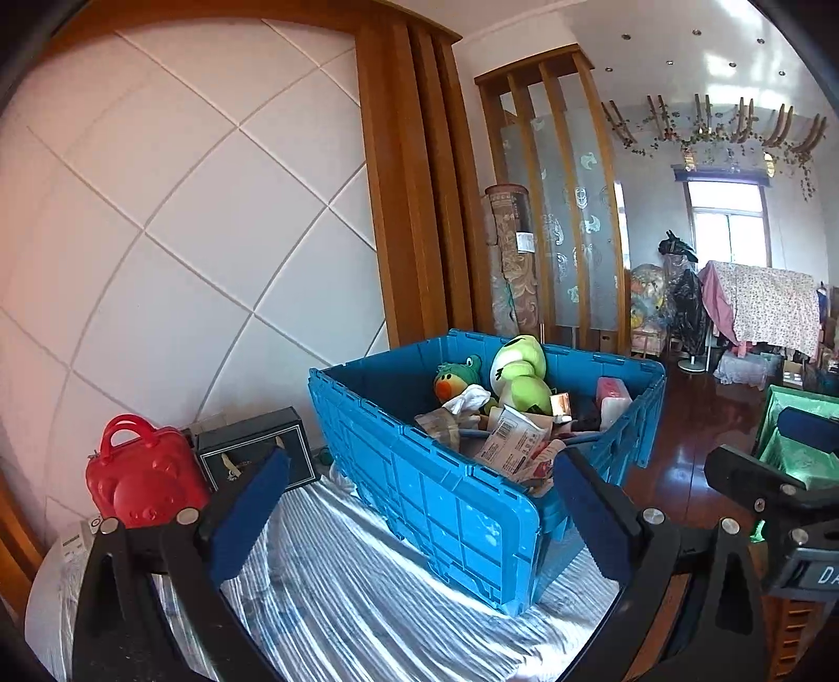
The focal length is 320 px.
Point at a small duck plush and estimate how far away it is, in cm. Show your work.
Location: (452, 377)
Endpoints: (433, 388), (480, 363)
Apparent size = sqrt((480 - 433)^2 + (388 - 363)^2) = 53 px
Actual size: about 12.6 cm
Distance from the camera = focal length * actual size / apparent size = 320 * 12.6 / 53 = 76.1 cm
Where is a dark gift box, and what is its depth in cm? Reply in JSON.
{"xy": [246, 441], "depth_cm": 64.6}
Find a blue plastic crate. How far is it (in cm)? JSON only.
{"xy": [491, 541], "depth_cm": 25.7}
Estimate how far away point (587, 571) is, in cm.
39.5
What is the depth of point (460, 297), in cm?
119.8
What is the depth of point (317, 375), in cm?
62.9
